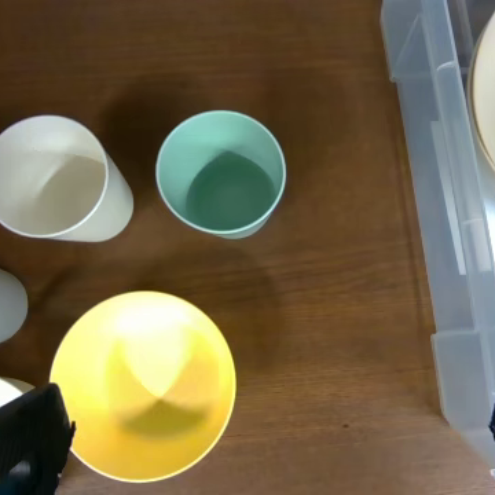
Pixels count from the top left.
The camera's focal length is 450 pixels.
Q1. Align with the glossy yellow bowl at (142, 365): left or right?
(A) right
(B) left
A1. (B)

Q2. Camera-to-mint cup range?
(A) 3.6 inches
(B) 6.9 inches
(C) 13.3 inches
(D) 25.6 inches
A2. (C)

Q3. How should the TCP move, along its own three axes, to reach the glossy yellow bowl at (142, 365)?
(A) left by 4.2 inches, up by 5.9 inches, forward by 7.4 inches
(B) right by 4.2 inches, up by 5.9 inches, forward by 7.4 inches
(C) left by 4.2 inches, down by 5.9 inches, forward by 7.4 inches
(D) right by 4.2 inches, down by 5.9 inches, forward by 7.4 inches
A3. (C)

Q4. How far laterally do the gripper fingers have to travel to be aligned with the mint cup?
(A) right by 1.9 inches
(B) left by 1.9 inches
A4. (B)

